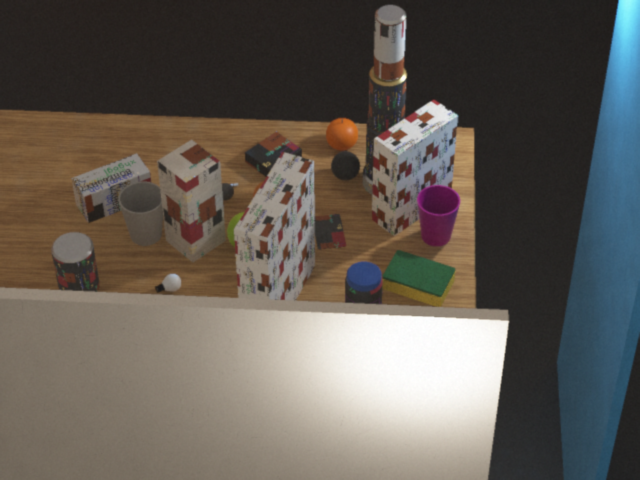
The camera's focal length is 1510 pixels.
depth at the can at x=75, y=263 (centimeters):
264
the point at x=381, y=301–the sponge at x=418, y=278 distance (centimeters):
9
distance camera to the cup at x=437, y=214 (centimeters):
273
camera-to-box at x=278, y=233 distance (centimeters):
250
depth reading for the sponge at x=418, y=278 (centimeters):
270
